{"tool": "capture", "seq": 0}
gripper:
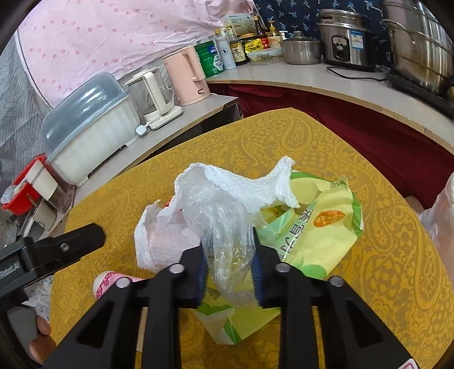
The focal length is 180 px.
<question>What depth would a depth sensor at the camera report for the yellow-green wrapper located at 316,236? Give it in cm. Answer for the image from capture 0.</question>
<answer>12.3 cm</answer>
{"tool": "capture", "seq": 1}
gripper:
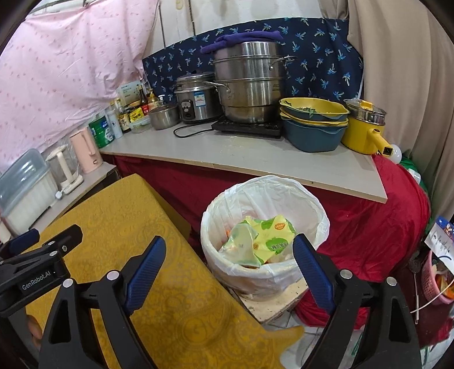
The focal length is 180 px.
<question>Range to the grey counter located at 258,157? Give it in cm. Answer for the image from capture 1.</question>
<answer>51.6 cm</answer>
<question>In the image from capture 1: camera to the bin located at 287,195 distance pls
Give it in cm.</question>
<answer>42.5 cm</answer>
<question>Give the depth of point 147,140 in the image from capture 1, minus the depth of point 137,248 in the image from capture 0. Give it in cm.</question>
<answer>66.2 cm</answer>
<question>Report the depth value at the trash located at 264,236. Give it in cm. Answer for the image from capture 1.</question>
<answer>34.0 cm</answer>
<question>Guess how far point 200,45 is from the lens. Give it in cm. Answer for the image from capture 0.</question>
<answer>63.1 cm</answer>
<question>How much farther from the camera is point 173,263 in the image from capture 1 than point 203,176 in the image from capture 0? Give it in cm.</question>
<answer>16.3 cm</answer>
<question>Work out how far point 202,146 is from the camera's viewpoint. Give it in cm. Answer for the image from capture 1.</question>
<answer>63.7 cm</answer>
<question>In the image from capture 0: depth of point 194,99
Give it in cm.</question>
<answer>67.6 cm</answer>
